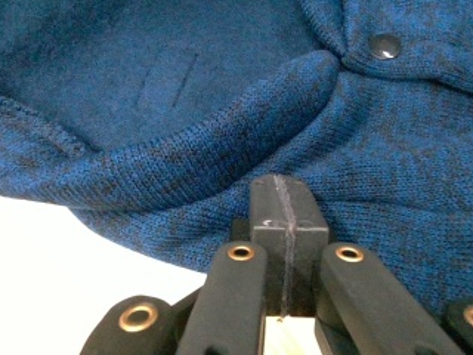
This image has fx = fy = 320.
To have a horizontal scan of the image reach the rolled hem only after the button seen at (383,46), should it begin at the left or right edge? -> Right.
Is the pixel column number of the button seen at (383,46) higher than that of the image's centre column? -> Yes.
